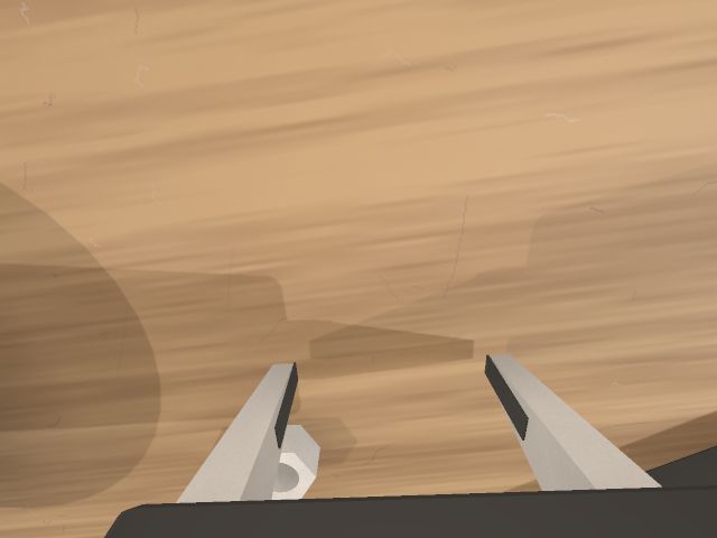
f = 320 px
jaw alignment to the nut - left: 34 mm and down: 37 mm
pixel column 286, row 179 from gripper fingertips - 72 mm
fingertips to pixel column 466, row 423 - 48 mm
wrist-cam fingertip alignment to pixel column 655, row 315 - right: 95 mm and up: 16 mm
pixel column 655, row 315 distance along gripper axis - 8 mm
